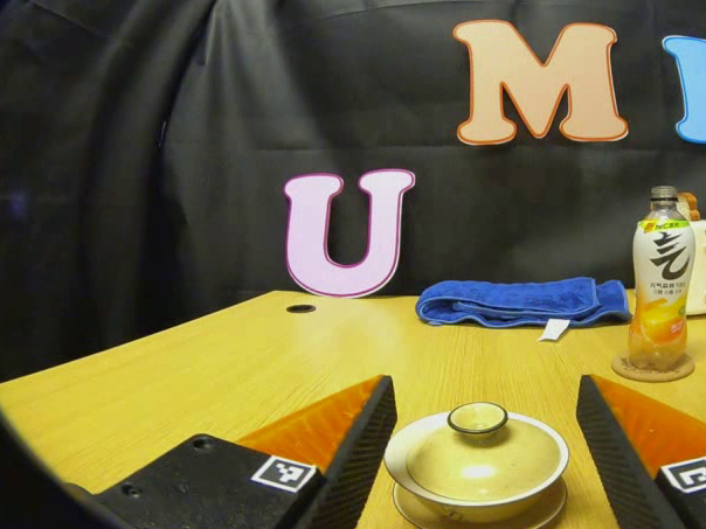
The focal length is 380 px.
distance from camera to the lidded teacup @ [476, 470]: 127 millimetres
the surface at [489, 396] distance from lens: 310 millimetres
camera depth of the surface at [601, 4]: 498 millimetres
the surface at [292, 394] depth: 349 millimetres
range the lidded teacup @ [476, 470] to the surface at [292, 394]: 250 millimetres
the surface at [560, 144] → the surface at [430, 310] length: 450 millimetres
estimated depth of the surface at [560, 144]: 613 millimetres
